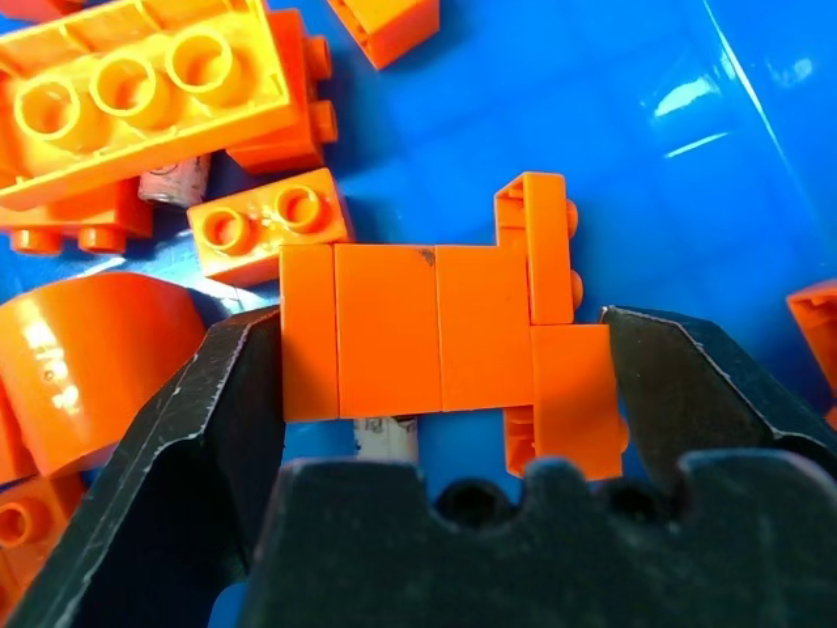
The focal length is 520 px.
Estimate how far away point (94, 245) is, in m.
0.106
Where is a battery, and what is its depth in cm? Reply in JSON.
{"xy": [178, 183], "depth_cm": 10.7}
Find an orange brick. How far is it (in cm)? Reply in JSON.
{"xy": [387, 323], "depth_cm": 9.4}
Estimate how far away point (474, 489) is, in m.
0.057
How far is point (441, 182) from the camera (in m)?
0.118
